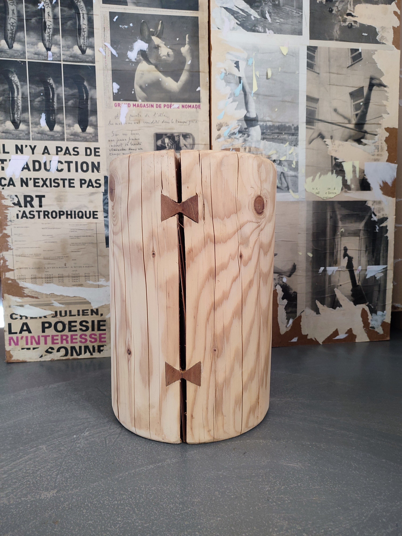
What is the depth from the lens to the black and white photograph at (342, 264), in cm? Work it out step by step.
Opposite edges: (337, 200), (337, 307)
Real size across the view ≈ 31.0 cm
Apparent size = 307 - 200 = 107 px
Focal length ≈ 370 px
Distance = focal length · real size / apparent size = 370 · 31.0 / 107 = 107.2 cm
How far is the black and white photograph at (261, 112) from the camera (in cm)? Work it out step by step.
Opposite edges: (291, 47), (291, 200)
Real size across the view ≈ 41.2 cm
Apparent size = 200 - 47 = 153 px
Distance = focal length · real size / apparent size = 370 · 41.2 / 153 = 99.6 cm
